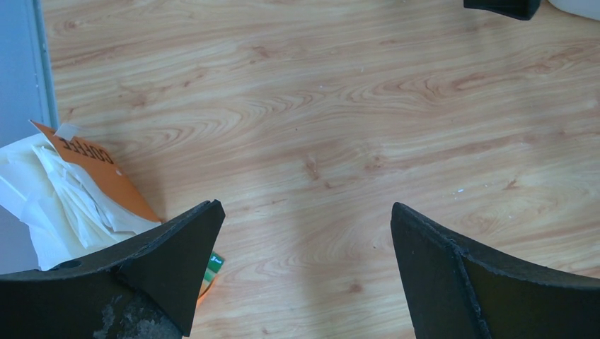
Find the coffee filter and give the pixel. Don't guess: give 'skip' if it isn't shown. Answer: 57,205
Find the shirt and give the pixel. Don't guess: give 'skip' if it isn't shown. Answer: skip
